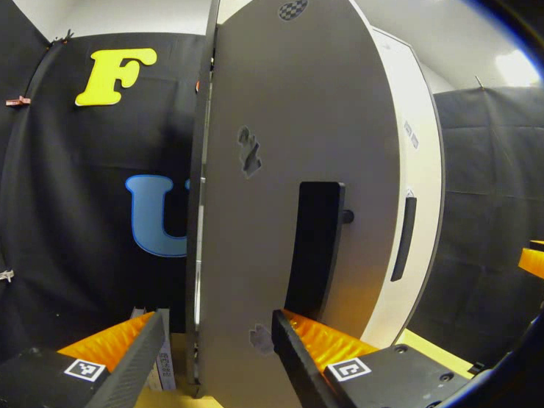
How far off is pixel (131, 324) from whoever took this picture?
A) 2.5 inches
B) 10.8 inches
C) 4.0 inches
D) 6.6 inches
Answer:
C) 4.0 inches
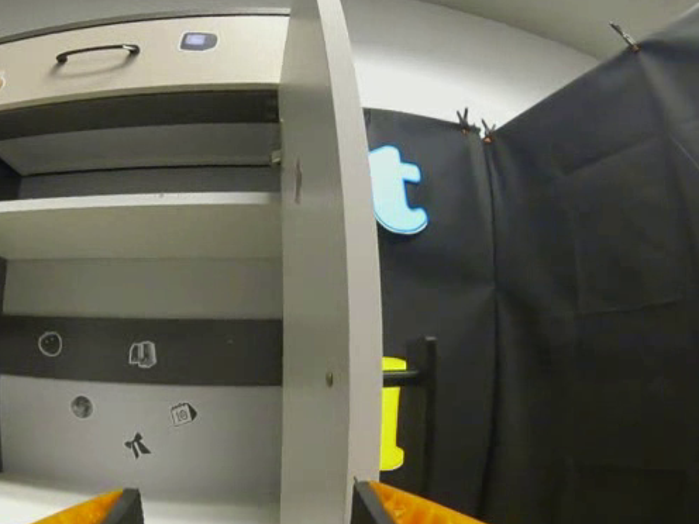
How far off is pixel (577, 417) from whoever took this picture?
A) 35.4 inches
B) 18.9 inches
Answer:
A) 35.4 inches
